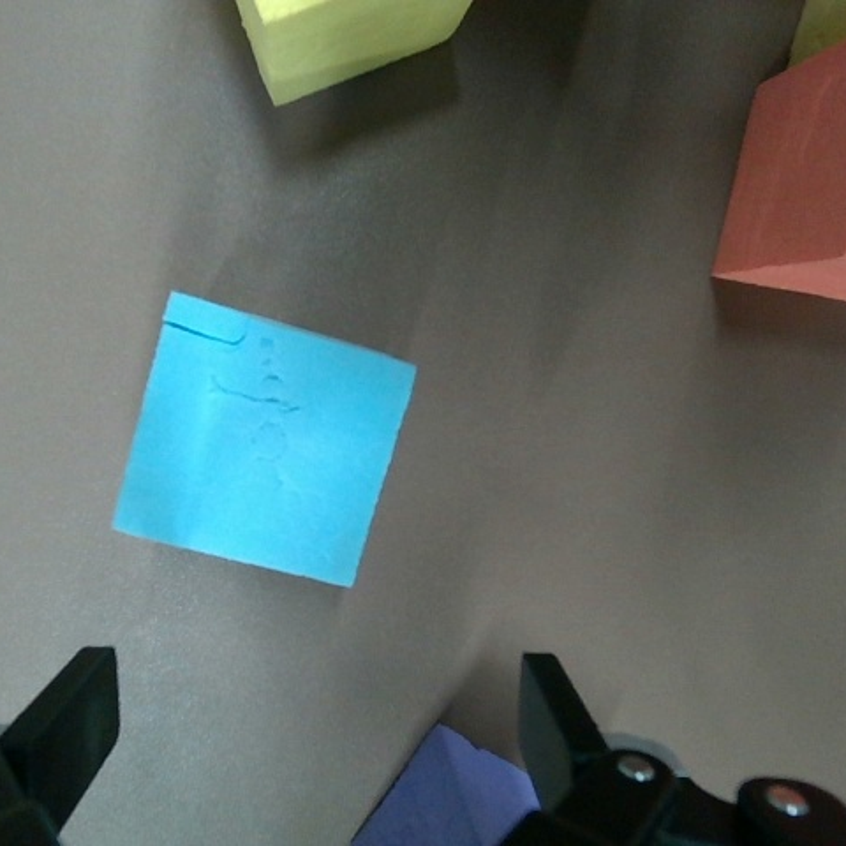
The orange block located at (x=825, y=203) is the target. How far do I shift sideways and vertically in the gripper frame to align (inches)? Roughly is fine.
right: 5 inches, then up: 5 inches
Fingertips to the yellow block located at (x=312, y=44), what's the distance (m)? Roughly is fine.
approx. 0.16 meters
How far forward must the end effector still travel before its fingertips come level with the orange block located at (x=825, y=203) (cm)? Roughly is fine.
approx. 3 centimeters
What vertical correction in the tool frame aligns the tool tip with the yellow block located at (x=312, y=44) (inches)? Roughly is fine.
up: 6 inches
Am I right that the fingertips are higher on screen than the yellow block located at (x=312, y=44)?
no
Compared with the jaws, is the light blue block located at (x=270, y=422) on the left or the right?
left
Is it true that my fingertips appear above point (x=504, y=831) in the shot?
yes
